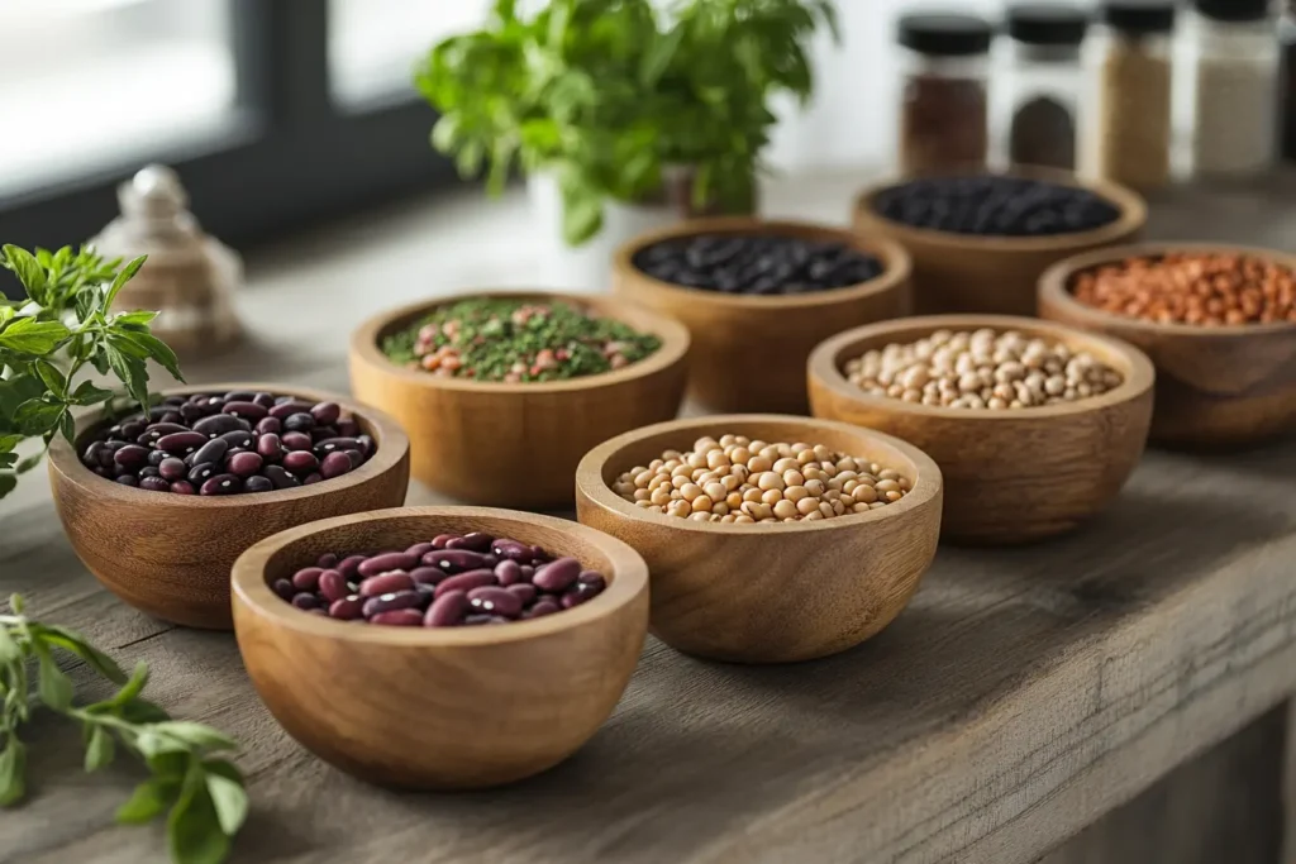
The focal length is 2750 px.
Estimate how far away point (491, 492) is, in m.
1.069
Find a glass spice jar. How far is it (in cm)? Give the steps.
Location: (943, 92)
Edge pixels: (940, 170), (947, 14)
Apparent size = sqrt((947 - 940)^2 + (170 - 14)^2) = 156 px
Real size: about 8.5 cm
Depth = focal length * real size / apparent size = 2750 * 8.5 / 156 = 149.8 cm
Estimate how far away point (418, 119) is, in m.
1.612
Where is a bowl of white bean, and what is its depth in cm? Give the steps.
Location: (997, 414)
Edge pixels: (811, 362), (1140, 454)
Apparent size = sqrt((1140 - 811)^2 + (454 - 362)^2) = 342 px
Real size: about 13.1 cm
Depth = focal length * real size / apparent size = 2750 * 13.1 / 342 = 105.3 cm
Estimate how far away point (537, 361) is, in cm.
107.1
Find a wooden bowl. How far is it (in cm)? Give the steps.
Location: (439, 669)
Edge pixels: (241, 650), (638, 658)
Apparent size = sqrt((638 - 241)^2 + (658 - 650)^2) = 397 px
Real size: about 12.4 cm
Depth = focal length * real size / apparent size = 2750 * 12.4 / 397 = 85.9 cm
